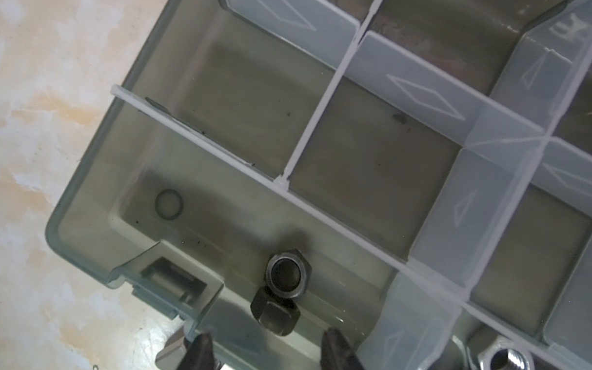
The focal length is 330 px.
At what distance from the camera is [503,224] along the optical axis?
122 mm

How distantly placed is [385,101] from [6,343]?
0.241 metres

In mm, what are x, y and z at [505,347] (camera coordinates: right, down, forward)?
(97, 70, 165)

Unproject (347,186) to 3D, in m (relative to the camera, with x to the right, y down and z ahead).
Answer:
(0.027, 0.000, 0.176)

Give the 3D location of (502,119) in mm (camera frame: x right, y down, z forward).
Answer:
(77, -24, 130)

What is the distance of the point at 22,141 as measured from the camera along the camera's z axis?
6.87 inches

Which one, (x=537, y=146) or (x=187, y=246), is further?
(x=187, y=246)

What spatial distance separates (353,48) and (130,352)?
18.0cm

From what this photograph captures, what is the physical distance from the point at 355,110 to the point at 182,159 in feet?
0.316

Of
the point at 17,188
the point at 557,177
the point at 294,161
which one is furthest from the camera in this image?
the point at 17,188

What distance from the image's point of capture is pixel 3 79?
0.174m

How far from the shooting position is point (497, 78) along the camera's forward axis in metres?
0.178

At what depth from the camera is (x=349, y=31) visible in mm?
132

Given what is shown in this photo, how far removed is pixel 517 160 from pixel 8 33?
0.264 metres

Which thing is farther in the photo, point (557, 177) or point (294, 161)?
point (557, 177)

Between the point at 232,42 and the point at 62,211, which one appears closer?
the point at 62,211

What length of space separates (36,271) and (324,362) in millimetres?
170

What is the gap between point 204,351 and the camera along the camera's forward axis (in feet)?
0.280

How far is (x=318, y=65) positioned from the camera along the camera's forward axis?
0.175 m

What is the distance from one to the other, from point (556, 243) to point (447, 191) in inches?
2.46

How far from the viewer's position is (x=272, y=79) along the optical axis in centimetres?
17.5

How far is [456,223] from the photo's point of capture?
0.146 metres

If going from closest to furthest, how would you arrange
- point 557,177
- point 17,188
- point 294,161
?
1. point 294,161
2. point 557,177
3. point 17,188
